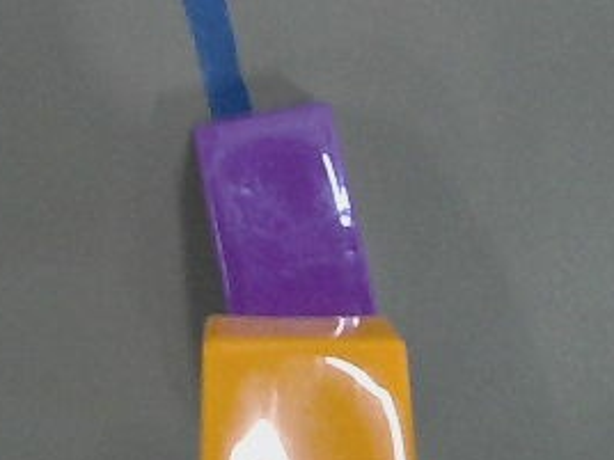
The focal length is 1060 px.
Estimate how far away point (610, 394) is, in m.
0.262
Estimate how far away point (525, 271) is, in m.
0.259
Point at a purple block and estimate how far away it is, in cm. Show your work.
Pixel: (292, 250)
Opposite edges: (213, 234), (352, 205)
Apparent size = √((352 − 213)² + (234 − 205)²) = 142 px
True size ≈ 3.1 cm
Distance = focal length × true size / apparent size = 1060 × 3.1 / 142 = 23.1 cm
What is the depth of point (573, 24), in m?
0.257
